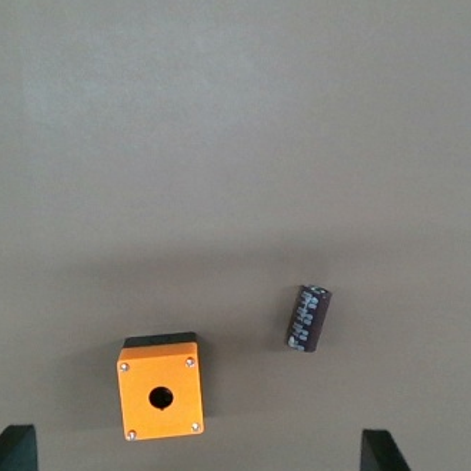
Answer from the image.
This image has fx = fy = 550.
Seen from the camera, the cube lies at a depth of 0.510 meters.
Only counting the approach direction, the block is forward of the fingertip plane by 0.368 meters.
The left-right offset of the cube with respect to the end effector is 0.059 meters to the left.
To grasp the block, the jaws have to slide right.
